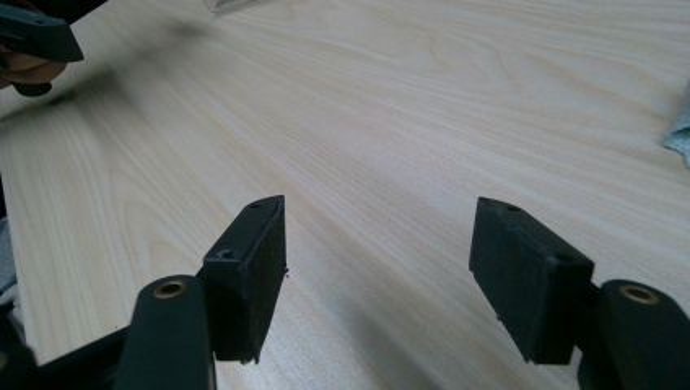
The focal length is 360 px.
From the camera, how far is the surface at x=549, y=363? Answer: Somewhere near 0.068 meters.
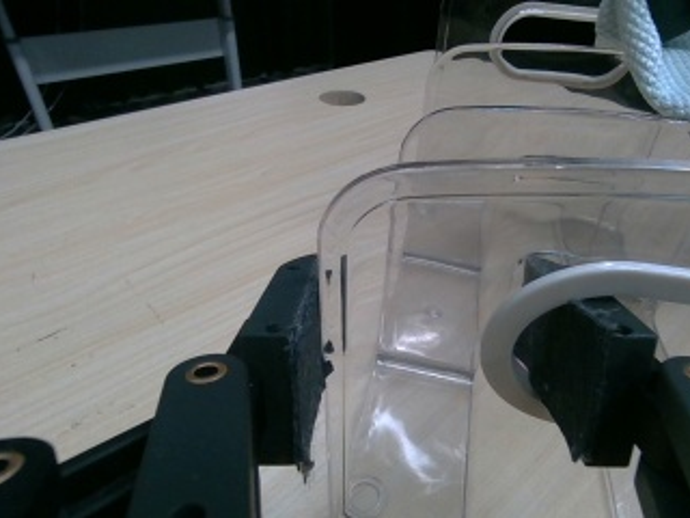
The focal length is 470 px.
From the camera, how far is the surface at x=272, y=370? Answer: Somewhere near 0.074 meters.
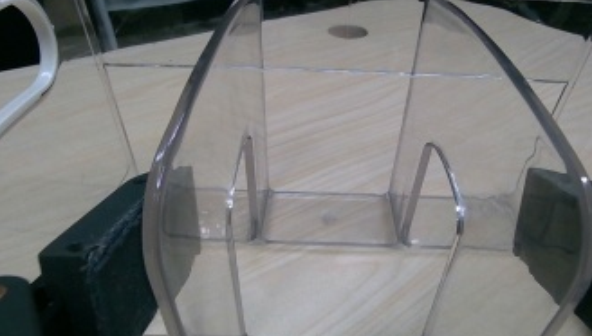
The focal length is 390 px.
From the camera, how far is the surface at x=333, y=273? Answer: Somewhere near 0.207 meters.
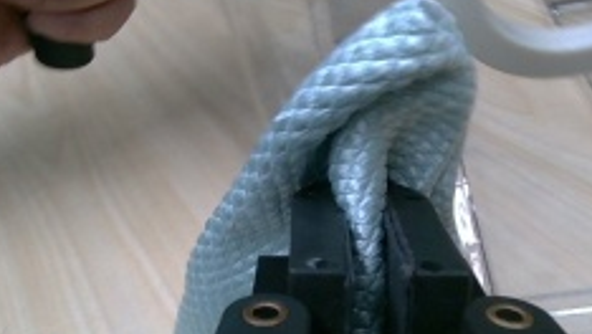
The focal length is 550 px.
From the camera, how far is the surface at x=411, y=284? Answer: Somewhere near 0.072 meters.
